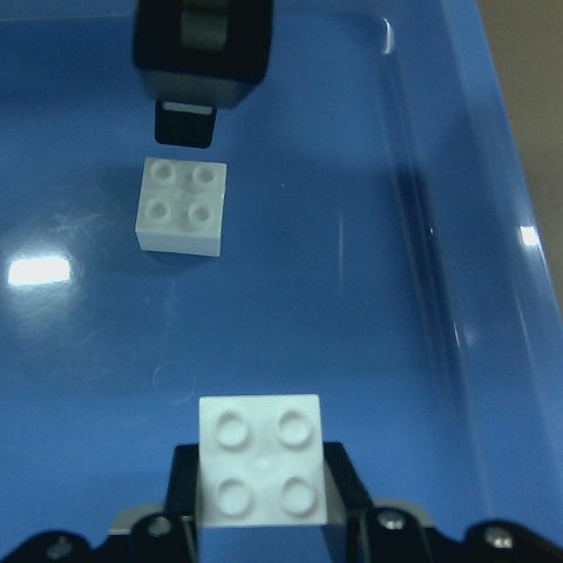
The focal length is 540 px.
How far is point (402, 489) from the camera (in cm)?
19.1
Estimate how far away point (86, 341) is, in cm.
20.7
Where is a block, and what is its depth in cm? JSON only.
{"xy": [260, 440], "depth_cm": 13.6}
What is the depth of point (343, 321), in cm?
21.0
